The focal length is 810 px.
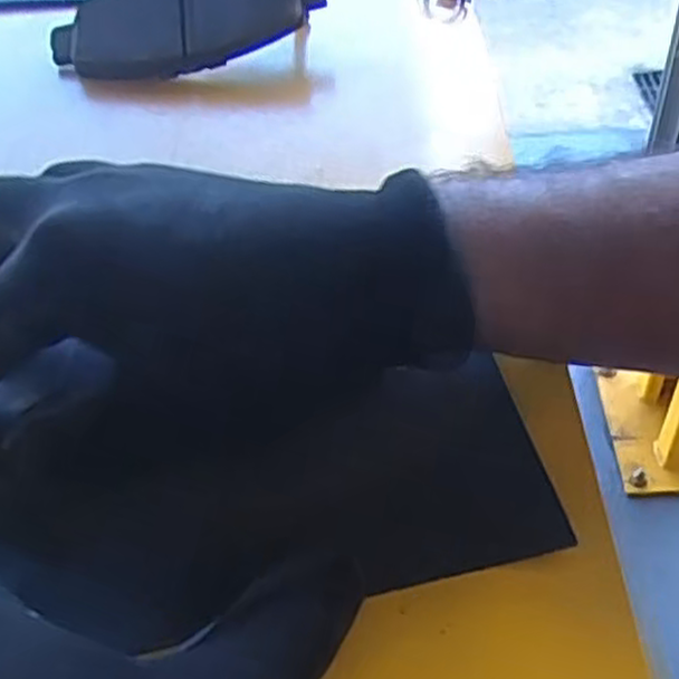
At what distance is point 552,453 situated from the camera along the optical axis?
0.794 ft

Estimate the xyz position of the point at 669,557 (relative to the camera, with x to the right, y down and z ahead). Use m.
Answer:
(0.591, 0.391, 1.414)

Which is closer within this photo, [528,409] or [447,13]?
[528,409]

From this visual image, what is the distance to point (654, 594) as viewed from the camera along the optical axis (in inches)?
54.48

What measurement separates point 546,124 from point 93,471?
2.607 meters

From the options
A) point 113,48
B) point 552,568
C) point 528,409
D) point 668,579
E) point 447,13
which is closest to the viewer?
point 552,568

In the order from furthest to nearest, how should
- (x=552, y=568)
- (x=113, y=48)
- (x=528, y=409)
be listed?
(x=113, y=48) → (x=528, y=409) → (x=552, y=568)

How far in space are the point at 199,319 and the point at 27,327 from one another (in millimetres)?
45

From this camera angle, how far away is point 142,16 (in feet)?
1.451

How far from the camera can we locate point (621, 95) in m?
2.664

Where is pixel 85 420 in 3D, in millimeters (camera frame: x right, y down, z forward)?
(-70, 23, 228)

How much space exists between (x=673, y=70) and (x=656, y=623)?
1.482m

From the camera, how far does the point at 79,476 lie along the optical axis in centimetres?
22.4

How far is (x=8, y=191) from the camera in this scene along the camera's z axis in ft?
0.835

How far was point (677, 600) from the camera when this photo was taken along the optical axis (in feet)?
4.516

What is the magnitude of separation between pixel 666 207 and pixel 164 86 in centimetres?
28.4

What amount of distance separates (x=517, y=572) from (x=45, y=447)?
5.25 inches

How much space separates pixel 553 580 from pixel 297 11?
31.7 centimetres

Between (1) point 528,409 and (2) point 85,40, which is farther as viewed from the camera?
(2) point 85,40

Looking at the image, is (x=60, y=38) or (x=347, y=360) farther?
(x=60, y=38)

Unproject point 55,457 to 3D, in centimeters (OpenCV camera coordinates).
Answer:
(-7.7, 3.2, 22.5)

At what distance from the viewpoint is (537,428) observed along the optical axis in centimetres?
24.8

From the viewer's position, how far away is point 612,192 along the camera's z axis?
22.8 cm
